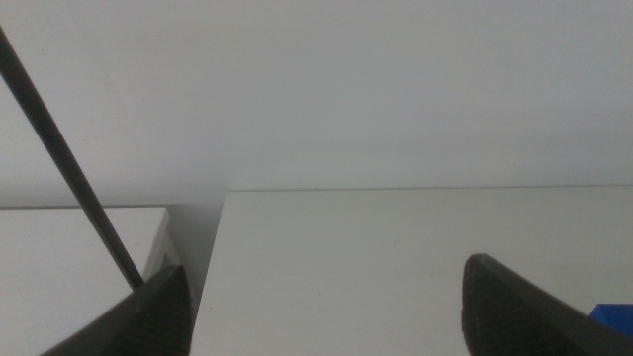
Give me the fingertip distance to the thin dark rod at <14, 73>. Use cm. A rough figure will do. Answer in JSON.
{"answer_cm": 33}
